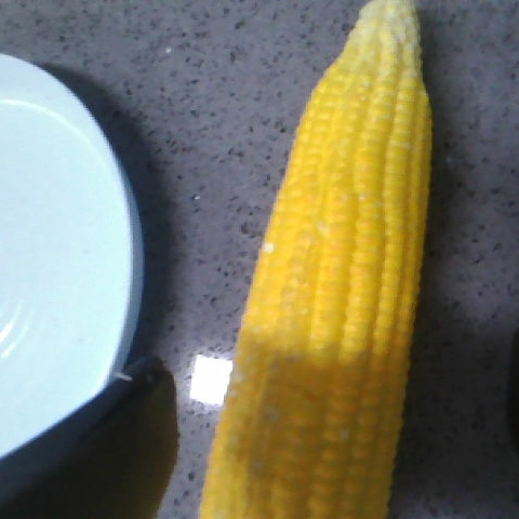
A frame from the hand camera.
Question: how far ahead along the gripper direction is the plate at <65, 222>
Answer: Roughly 10.5 cm.

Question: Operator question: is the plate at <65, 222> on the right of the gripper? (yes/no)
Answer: No.

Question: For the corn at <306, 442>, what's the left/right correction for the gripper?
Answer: From here, 1.0 cm to the left.

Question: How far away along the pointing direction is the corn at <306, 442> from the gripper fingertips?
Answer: Around 0.9 cm to go.

